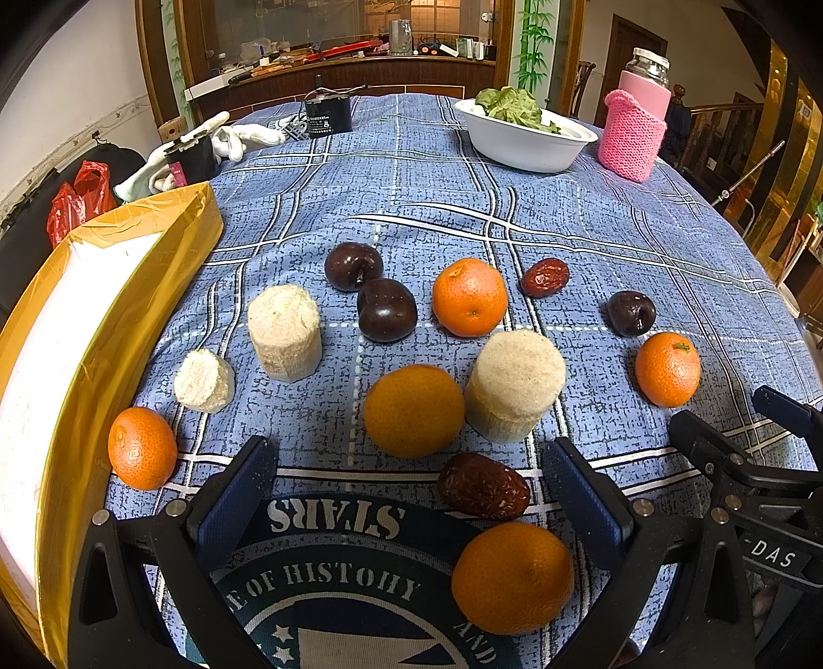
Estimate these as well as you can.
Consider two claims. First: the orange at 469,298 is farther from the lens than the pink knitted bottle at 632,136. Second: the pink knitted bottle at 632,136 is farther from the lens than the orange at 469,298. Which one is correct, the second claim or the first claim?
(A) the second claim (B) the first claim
A
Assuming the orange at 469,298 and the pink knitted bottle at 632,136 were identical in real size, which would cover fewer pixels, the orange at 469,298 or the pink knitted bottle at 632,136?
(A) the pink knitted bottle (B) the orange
A
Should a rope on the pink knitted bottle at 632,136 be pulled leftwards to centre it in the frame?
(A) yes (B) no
A
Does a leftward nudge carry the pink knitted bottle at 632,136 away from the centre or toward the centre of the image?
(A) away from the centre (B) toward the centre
B
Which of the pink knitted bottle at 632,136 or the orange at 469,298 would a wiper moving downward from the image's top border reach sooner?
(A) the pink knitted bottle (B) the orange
A
